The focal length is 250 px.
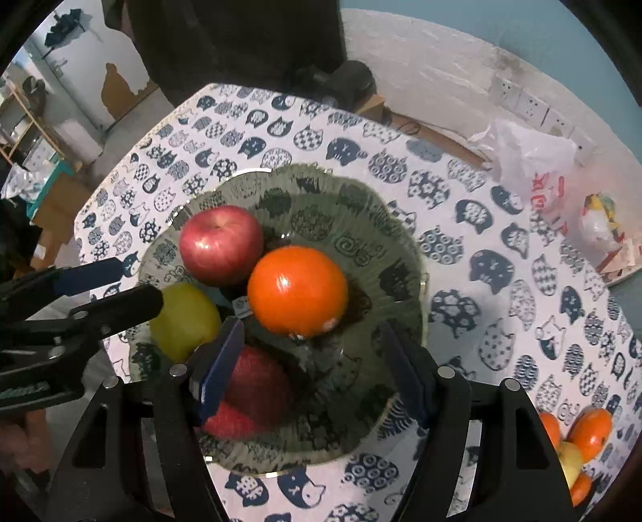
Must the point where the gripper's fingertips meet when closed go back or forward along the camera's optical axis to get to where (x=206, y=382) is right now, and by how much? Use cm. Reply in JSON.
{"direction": "back", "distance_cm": 6.0}

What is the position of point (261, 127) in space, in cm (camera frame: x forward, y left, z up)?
(30.7, 6.9, 18.6)

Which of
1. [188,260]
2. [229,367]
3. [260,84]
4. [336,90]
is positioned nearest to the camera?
[229,367]

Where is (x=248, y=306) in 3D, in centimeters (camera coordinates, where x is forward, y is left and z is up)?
(21.4, 5.5, -4.1)

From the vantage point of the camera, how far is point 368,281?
0.655 ft

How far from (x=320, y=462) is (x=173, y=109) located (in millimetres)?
1853

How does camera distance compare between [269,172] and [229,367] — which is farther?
[269,172]

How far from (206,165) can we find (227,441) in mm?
334

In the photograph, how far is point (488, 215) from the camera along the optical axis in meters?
0.183

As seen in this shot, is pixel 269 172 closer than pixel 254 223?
No

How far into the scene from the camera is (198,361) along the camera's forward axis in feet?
0.258

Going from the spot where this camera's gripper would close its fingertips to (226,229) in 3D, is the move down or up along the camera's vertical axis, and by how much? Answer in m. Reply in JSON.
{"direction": "up", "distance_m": 0.060}

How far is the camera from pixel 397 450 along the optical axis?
12.6 centimetres

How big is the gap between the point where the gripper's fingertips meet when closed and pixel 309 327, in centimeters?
2.2

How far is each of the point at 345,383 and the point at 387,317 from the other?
0.059 m

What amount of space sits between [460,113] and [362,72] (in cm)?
33.6

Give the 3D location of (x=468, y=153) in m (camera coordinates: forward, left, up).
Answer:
(0.631, -0.517, 0.348)

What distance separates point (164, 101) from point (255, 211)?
193.3 centimetres

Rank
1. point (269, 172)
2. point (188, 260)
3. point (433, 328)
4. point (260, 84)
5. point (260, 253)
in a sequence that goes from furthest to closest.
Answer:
point (260, 84)
point (269, 172)
point (260, 253)
point (188, 260)
point (433, 328)

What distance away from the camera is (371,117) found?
0.714 m

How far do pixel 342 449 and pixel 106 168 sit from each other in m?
1.920

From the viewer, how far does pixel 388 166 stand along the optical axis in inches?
9.06

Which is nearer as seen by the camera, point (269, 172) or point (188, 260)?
point (188, 260)

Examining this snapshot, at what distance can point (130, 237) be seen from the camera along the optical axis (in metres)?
0.283

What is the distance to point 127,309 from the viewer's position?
91mm

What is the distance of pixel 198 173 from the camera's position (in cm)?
30.9

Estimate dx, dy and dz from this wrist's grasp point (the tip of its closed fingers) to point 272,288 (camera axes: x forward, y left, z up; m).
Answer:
(0.019, 0.024, 0.020)
